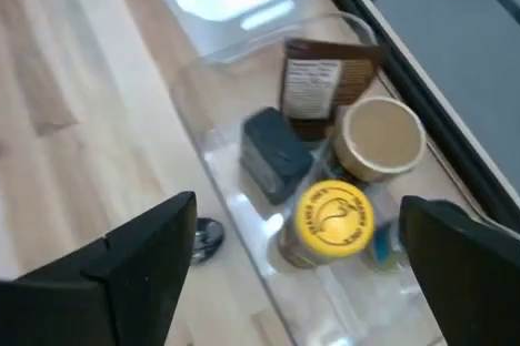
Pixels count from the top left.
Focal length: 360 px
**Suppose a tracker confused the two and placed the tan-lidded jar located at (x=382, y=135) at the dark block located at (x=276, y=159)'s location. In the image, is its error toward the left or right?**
left

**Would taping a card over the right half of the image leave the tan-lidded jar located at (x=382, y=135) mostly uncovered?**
no

